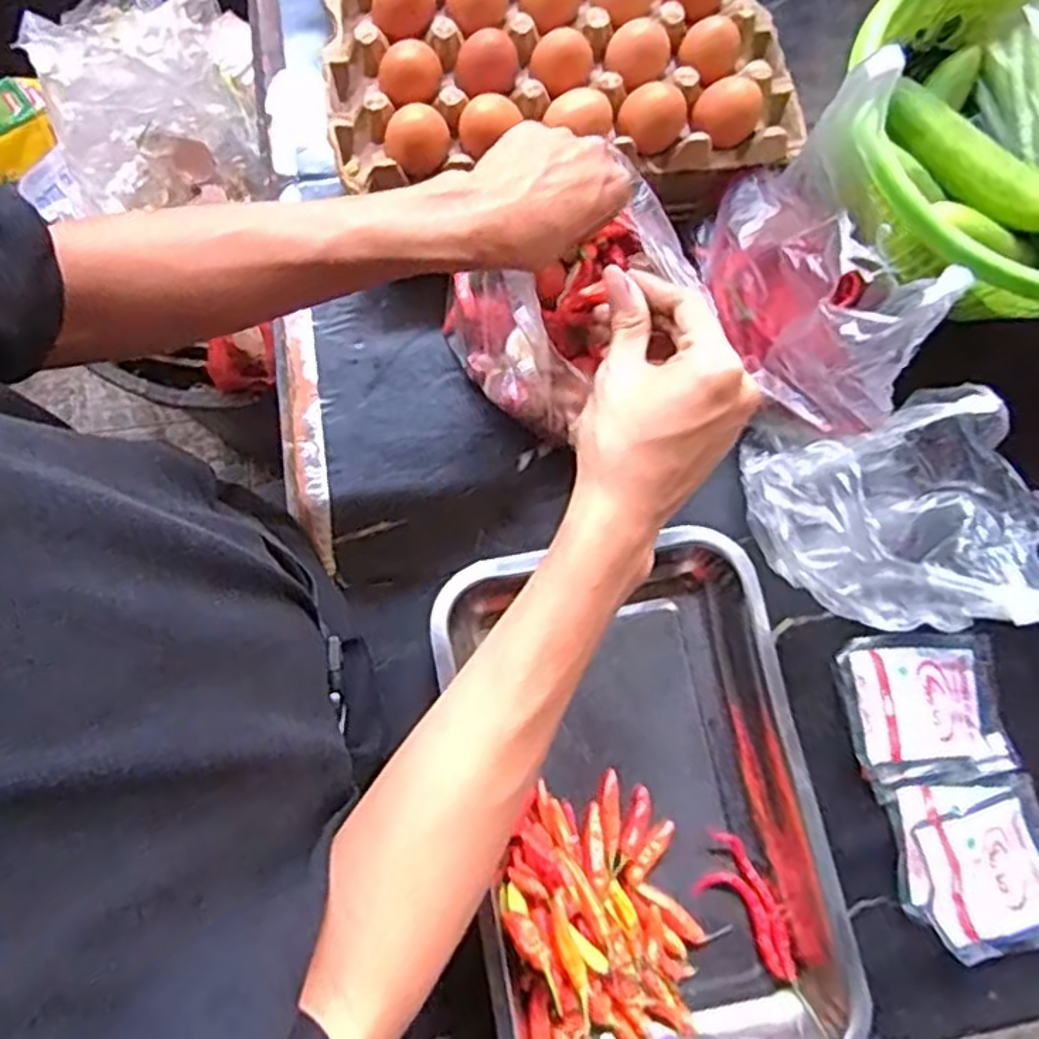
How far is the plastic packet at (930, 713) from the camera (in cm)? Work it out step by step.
Edge pixels: (838, 654), (1024, 768)
Real size ≈ 13.7 cm
Apparent size = √((1024 − 838)² + (768 − 654)²) = 218 px
Focal length ≈ 820 px
Depth = focal length × real size ÷ apparent size = 820 × 13.7 ÷ 218 = 51.5 cm
